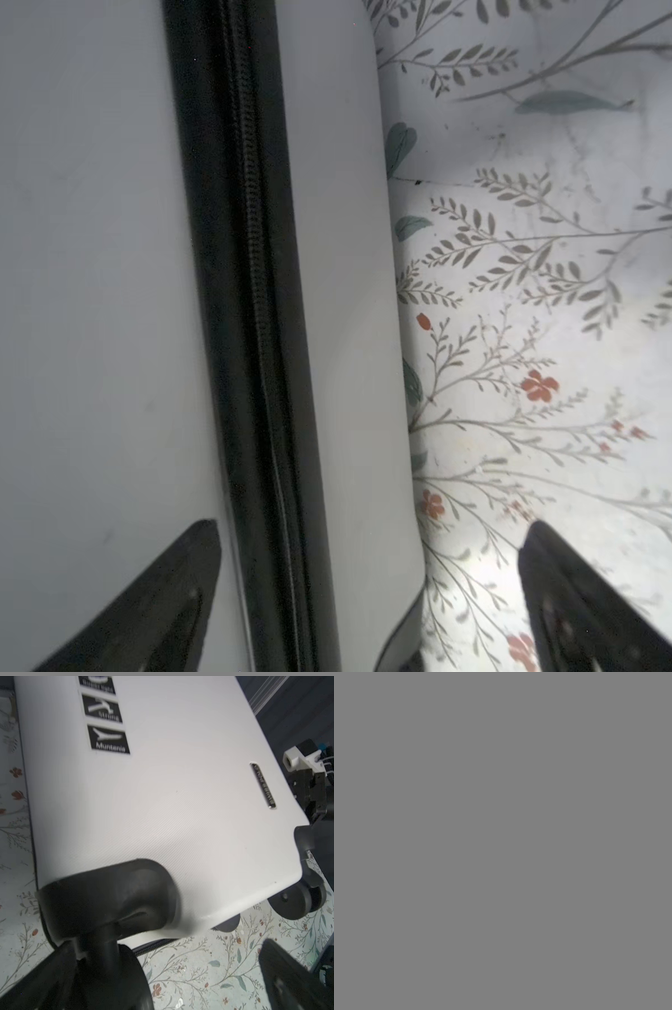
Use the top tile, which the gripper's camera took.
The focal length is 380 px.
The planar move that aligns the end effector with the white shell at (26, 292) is 76 mm left and 56 mm up.
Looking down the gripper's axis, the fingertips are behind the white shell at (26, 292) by 18 mm.
